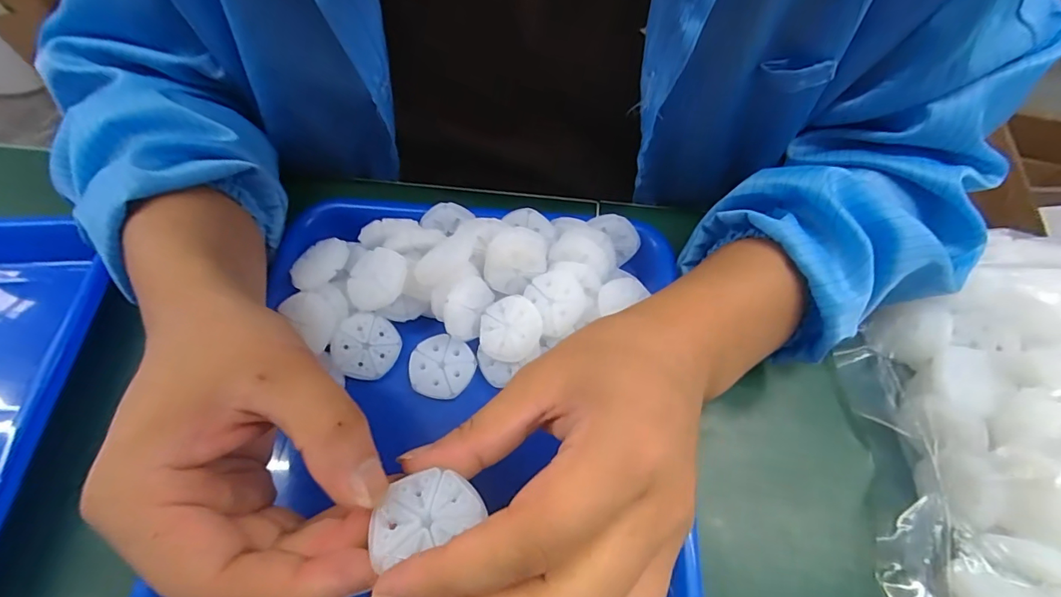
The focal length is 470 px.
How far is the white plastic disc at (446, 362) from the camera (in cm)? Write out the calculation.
Endpoints: (408, 366), (476, 366)
Physical size ~ 4.0 cm
Size in the image = 476 - 408 = 68 px
Depth = focal length * physical size / size in the image = 470 * 4.0 / 68 = 27.6 cm
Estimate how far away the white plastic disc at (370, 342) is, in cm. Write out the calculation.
Endpoints: (329, 346), (402, 346)
Physical size ~ 4.3 cm
Size in the image = 402 - 329 = 73 px
Depth = focal length * physical size / size in the image = 470 * 4.3 / 73 = 27.7 cm
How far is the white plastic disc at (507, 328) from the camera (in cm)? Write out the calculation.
Endpoints: (510, 295), (510, 363)
Physical size ~ 3.9 cm
Size in the image = 363 - 295 = 68 px
Depth = focal length * physical size / size in the image = 470 * 3.9 / 68 = 27.0 cm
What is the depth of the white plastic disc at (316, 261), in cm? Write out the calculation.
Endpoints: (294, 287), (345, 241)
Physical size ~ 4.2 cm
Size in the image = sqrt((345 - 294)**2 + (287 - 241)**2) = 69 px
Depth = focal length * physical size / size in the image = 470 * 4.2 / 69 = 28.6 cm
